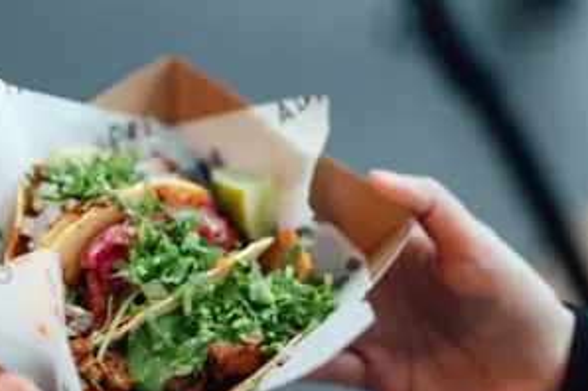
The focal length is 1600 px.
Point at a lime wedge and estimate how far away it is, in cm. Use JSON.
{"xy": [245, 202], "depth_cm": 64.8}
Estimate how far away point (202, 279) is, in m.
0.587
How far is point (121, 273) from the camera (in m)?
0.586
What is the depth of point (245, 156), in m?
0.671
